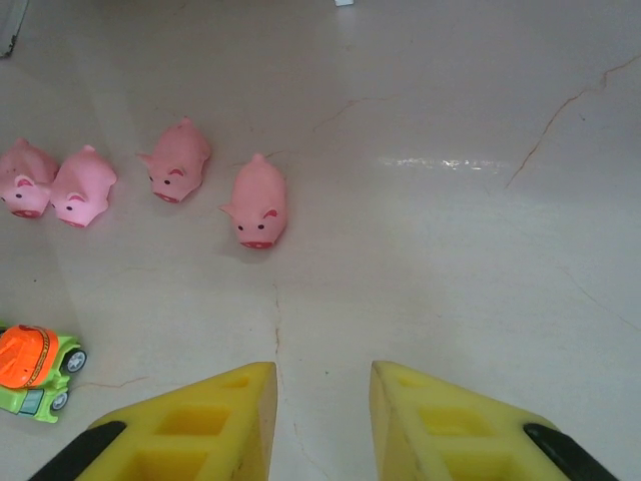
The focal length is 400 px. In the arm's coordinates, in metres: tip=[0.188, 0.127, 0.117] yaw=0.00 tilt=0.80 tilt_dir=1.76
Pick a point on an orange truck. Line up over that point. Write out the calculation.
Orange truck: pixel (38, 358)
Where the gripper would land: (363, 375)
Error right in the image ≈ -0.162 m
Error up in the image ≈ 0.007 m
Image right, in the arm's axes = (cos(yaw), sin(yaw)) = (cos(0.00), sin(0.00)) = (1.000, 0.000)
Image up, in the arm's axes = (-sin(yaw), cos(yaw)) = (0.000, 1.000)
Move = error right × image right + error up × image up = -0.162 × (1.000, 0.000) + 0.007 × (0.000, 1.000) = (-0.162, 0.007) m
Goal = tip + move = (0.188, 0.127) + (-0.162, 0.007) = (0.026, 0.134) m
Distance to move = √((-0.162)² + 0.007²) = 0.162 m
Lined up already (within 0.02 m)? 0.162 ≥ 0.02, so no
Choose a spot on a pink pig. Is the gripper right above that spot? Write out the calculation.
Pink pig: pixel (256, 209)
Where the gripper would land: (363, 375)
Error right in the image ≈ -0.051 m
Error up in the image ≈ 0.081 m
Image right, in the arm's axes = (cos(yaw), sin(yaw)) = (cos(0.00), sin(0.00)) = (1.000, 0.000)
Image up, in the arm's axes = (-sin(yaw), cos(yaw)) = (0.000, 1.000)
Move = error right × image right + error up × image up = -0.051 × (1.000, 0.000) + 0.081 × (0.000, 1.000) = (-0.051, 0.081) m
Goal = tip + move = (0.188, 0.127) + (-0.051, 0.081) = (0.137, 0.208) m
Distance to move = √((-0.051)² + 0.081²) = 0.096 m
Lined up (within 0.02 m)? 0.096 ≥ 0.02, so no
